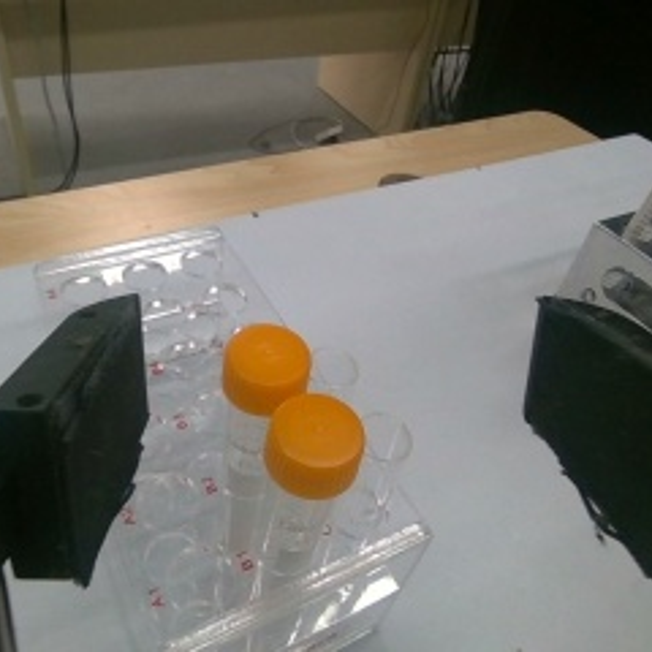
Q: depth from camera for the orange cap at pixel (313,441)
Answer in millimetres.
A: Estimated at 122 mm.
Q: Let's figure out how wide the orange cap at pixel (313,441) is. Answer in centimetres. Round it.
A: I'd put it at 2 cm.
